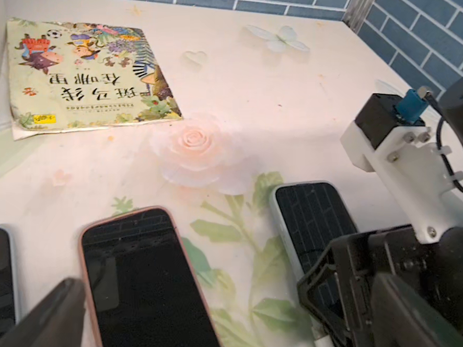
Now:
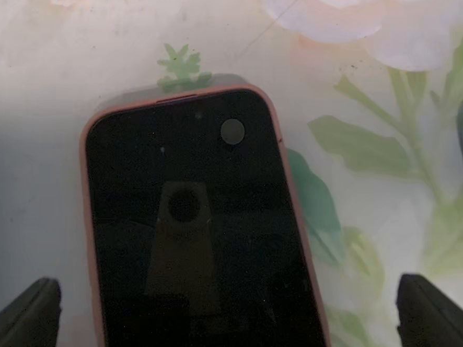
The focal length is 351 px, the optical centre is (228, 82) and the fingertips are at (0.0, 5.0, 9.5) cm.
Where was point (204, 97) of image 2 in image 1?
[137, 214]
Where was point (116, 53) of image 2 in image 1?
[89, 203]
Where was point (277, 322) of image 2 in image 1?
[185, 313]
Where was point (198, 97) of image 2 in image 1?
[134, 214]
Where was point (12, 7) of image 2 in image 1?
[33, 189]
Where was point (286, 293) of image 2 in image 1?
[186, 294]
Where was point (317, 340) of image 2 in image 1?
[206, 321]
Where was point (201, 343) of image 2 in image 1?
[147, 327]
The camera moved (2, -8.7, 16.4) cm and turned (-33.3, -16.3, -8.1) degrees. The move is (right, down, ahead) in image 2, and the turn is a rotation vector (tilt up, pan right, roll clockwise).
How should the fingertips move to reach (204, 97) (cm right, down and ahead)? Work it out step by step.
Same point in image 1: (137, 214)
Lens distortion: small, but non-square pixels can throw off triangulation
Estimated depth: about 13.6 cm
Right of the camera = (x - centre x) * depth / focal length = (204 - 228) * 13.6 / 351 = -0.9 cm
Down from the camera = (y - centre y) * depth / focal length = (97 - 82) * 13.6 / 351 = 0.6 cm
Offset = (right, down, depth) - fingertips = (-0.9, 0.6, 13.6) - (0.0, 5.0, 9.5) = (-0.9, -4.4, 4.1) cm
Between the fingers? no
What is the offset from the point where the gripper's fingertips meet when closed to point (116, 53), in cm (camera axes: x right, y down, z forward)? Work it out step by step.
Same point in image 1: (89, 203)
Lens distortion: small
Without the rotation = (89, 203) rotated by (33.3, 16.3, 8.1) degrees = (198, -22)
Shift in x = 198 - 116 = 82 px
Pixels from centre = 198 - 228 = -30 px
Depth = (focal length * move right - pixels from centre * move ahead) / shift = (351 * 2 - (-30) * 16.4) / 82 = (702 - (-492)) / 82 = 1194 / 82 = 14.6 cm
Right of the camera = (x - centre x) * depth / focal length = (116 - 228) * 14.6 / 351 = -4.7 cm
Down from the camera = (y - centre y) * depth / focal length = (53 - 82) * 14.6 / 351 = -1.2 cm
Offset = (right, down, depth) - fingertips = (-4.7, -1.2, 14.6) - (0.0, 5.0, 9.5) = (-4.7, -6.2, 5.1) cm
Between the fingers? no
